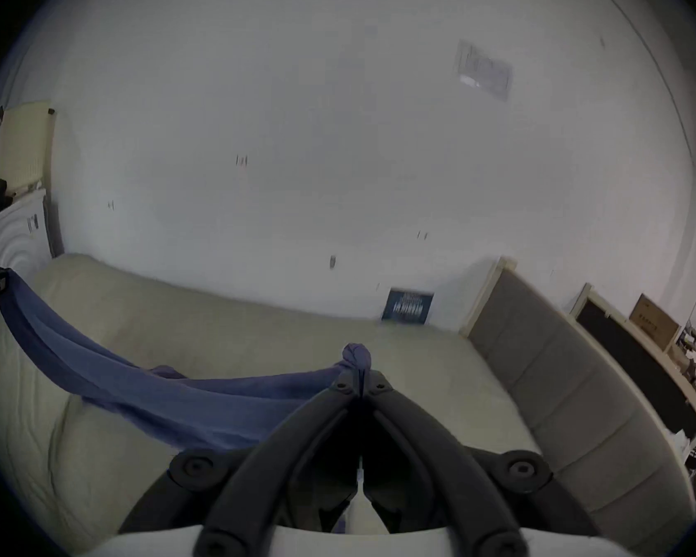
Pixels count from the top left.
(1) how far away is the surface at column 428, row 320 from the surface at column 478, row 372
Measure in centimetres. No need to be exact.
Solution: 30
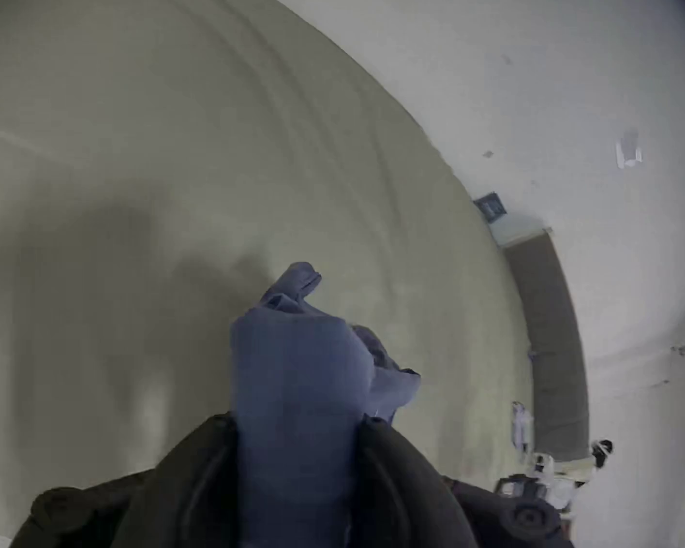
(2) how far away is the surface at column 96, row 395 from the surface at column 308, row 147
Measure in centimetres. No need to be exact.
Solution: 32
